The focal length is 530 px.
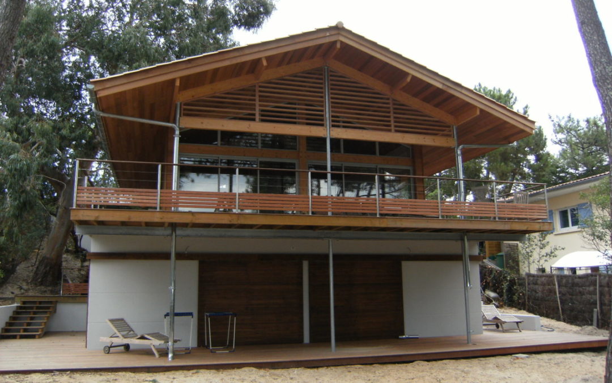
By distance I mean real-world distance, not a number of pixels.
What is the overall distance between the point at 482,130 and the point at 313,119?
438cm

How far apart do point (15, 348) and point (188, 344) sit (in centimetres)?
387

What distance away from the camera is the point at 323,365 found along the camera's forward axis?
32.9 feet

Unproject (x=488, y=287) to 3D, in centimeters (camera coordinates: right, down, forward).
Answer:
(722, 379, 2119)

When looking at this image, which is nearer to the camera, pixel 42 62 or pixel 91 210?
pixel 91 210

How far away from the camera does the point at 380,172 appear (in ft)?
45.5

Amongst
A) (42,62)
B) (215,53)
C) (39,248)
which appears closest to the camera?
(215,53)

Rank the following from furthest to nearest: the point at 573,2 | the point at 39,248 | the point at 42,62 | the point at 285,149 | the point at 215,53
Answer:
the point at 39,248 > the point at 42,62 > the point at 285,149 > the point at 215,53 > the point at 573,2

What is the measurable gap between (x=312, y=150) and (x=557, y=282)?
943 cm

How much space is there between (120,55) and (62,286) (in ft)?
29.4

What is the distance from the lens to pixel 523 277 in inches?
761

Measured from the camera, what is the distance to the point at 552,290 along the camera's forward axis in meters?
17.3

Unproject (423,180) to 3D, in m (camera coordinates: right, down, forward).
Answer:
(3.20, -0.31, 14.57)

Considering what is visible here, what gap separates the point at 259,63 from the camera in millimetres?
11922

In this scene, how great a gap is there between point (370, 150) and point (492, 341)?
548 cm

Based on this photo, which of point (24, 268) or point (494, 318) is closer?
point (494, 318)

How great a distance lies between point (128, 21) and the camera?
21875 mm

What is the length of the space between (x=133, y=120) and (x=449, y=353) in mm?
8111

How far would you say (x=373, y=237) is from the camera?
38.2 feet

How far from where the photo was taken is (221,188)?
12.3 meters

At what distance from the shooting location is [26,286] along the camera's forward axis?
21.5 meters

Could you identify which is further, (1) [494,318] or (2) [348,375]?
(1) [494,318]

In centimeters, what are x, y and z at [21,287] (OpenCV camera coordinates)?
(-1151, 387, 2162)
